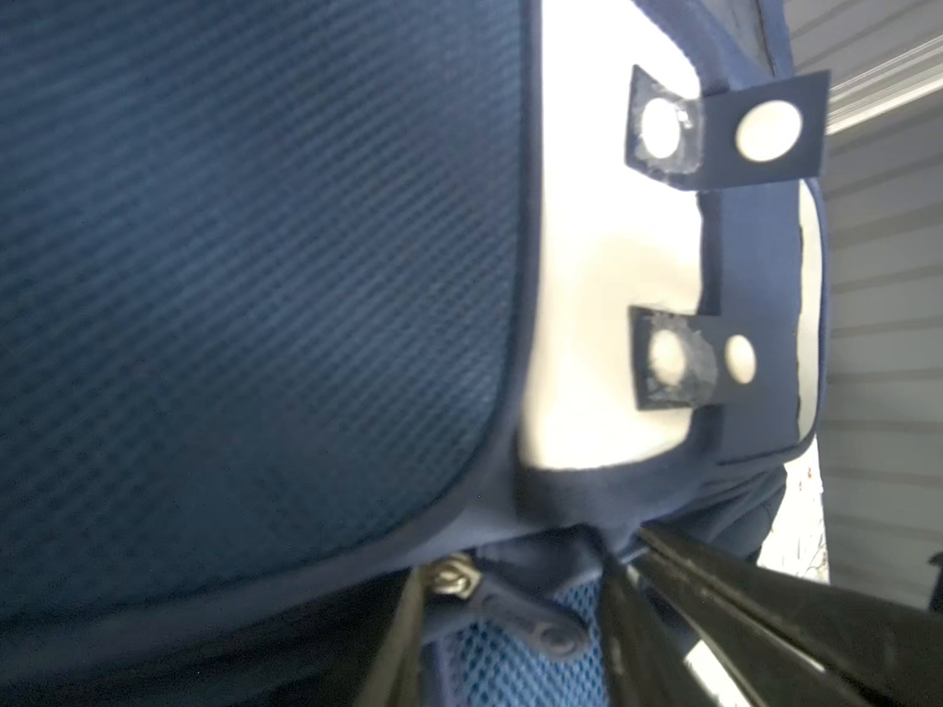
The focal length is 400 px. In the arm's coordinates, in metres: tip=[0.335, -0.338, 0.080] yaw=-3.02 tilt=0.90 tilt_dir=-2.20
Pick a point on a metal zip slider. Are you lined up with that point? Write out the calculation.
Metal zip slider: at (536, 627)
Spot straight below the gripper: (505, 582)
Error right in the image: about -0.003 m
Error up in the image: about -0.004 m
Image right, in the arm's axes = (cos(yaw), sin(yaw)) = (cos(-3.02), sin(-3.02)) = (-0.993, -0.121)
Image up, in the arm's axes = (-sin(yaw), cos(yaw)) = (0.121, -0.993)
Move = error right * image right + error up * image up = -0.003 * (-0.993, -0.121) + (-0.004) * (0.121, -0.993) = (0.002, 0.004) m
Goal = tip + move = (0.335, -0.338) + (0.002, 0.004) = (0.337, -0.334) m
Distance to move = sqrt(0.002^2 + 0.004^2) = 0.004 m
Lined up (within 0.02 m)? 0.004 < 0.02, so yes
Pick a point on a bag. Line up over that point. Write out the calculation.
Bag: at (297, 217)
Spot straight below the gripper: (505, 582)
Error right in the image: about -0.053 m
Error up in the image: about 0.063 m
Image right, in the arm's axes = (cos(yaw), sin(yaw)) = (cos(-3.02), sin(-3.02)) = (-0.993, -0.121)
Image up, in the arm's axes = (-sin(yaw), cos(yaw)) = (0.121, -0.993)
Move = error right * image right + error up * image up = -0.053 * (-0.993, -0.121) + 0.063 * (0.121, -0.993) = (0.060, -0.056) m
Goal = tip + move = (0.335, -0.338) + (0.060, -0.056) = (0.395, -0.394) m
Distance to move = sqrt(0.060^2 + (-0.056)^2) = 0.082 m
Already lined up (within 0.02 m)? 0.082 >= 0.02, so no
